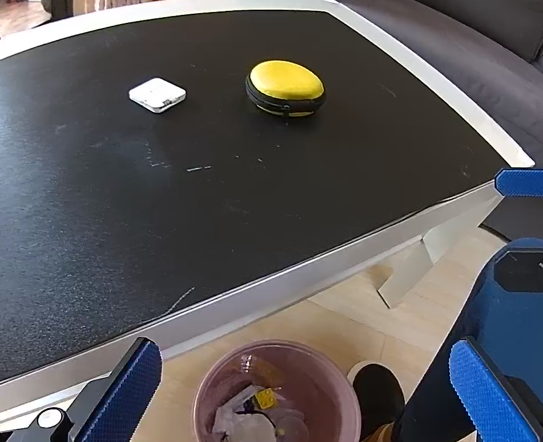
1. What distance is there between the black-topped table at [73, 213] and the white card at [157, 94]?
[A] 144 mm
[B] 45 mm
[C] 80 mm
A
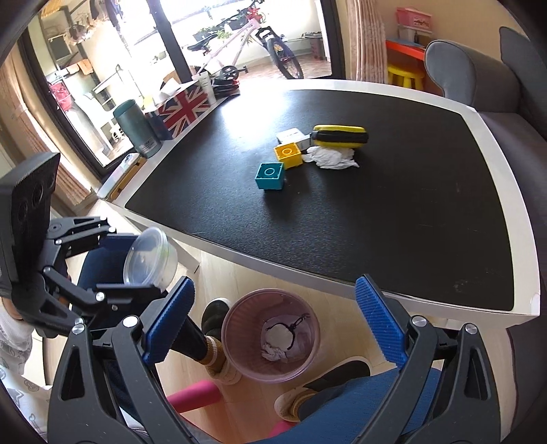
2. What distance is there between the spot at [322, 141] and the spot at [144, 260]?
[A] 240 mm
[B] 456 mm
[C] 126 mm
A
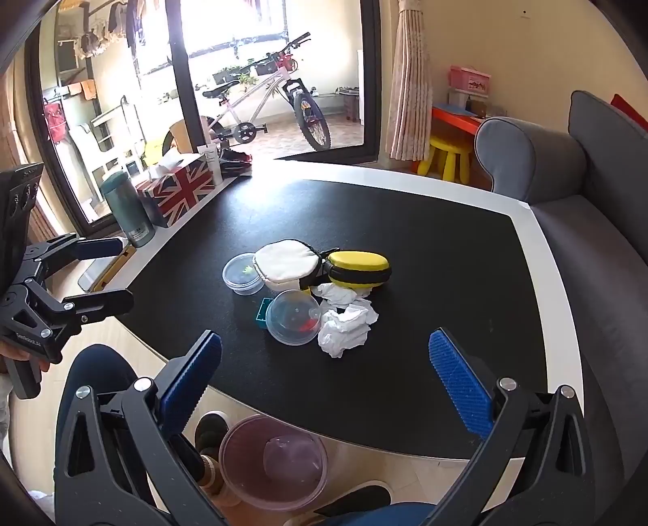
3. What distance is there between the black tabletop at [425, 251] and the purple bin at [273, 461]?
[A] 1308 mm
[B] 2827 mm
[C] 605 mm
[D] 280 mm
C
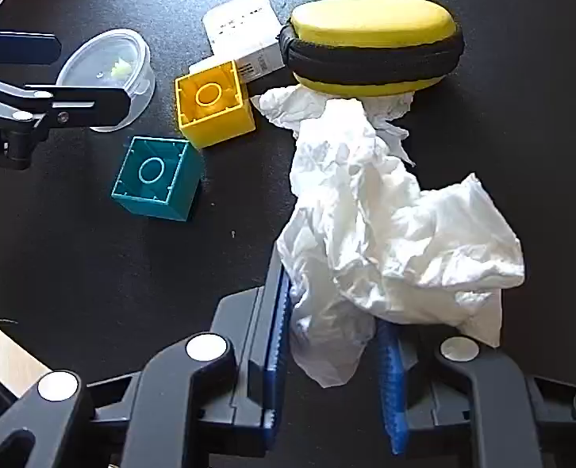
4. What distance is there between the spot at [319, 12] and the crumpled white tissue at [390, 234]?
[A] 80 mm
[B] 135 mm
B
